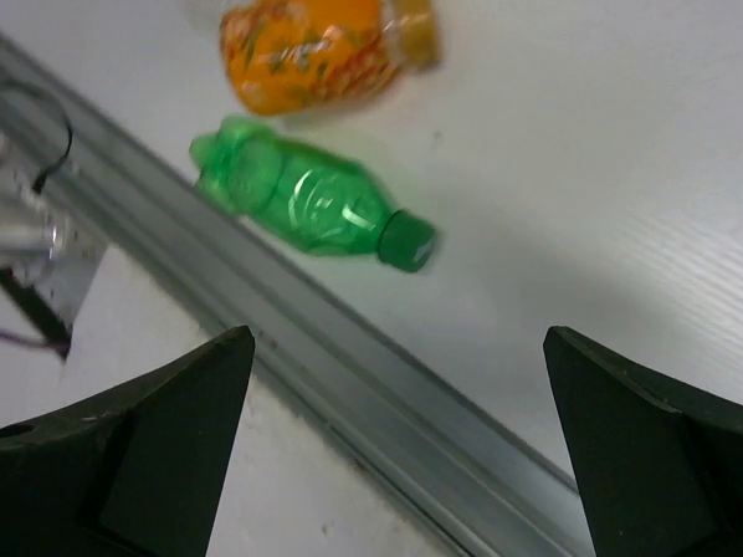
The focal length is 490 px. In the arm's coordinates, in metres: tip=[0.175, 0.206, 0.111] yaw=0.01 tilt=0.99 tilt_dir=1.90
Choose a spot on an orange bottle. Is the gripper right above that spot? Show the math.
Orange bottle: at (332, 44)
Spot straight below the gripper: (502, 320)
Gap right in the image ~ -0.071 m
Gap up in the image ~ 0.144 m
Image right, in the arm's axes = (cos(yaw), sin(yaw)) = (cos(0.01), sin(0.01)) = (1.000, 0.010)
Image up, in the arm's axes = (-sin(yaw), cos(yaw)) = (-0.010, 1.000)
Move = gap right * image right + gap up * image up = -0.071 * (1.000, 0.010) + 0.144 * (-0.010, 1.000) = (-0.072, 0.143) m
Target = tip + move = (0.175, 0.206) + (-0.072, 0.143) = (0.103, 0.349) m
Length of the move = sqrt((-0.072)**2 + 0.143**2) = 0.160 m
Lined up (within 0.02 m)? 0.160 >= 0.02, so no
